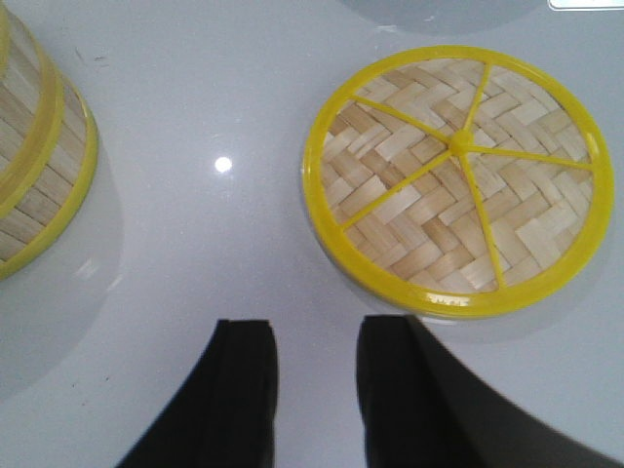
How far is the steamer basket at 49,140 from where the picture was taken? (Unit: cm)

~33.5 centimetres

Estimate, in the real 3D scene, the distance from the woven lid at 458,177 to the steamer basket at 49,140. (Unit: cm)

~28.3 centimetres

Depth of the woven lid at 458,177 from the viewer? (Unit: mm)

~330 millimetres

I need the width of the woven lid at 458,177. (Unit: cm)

~21.5 centimetres

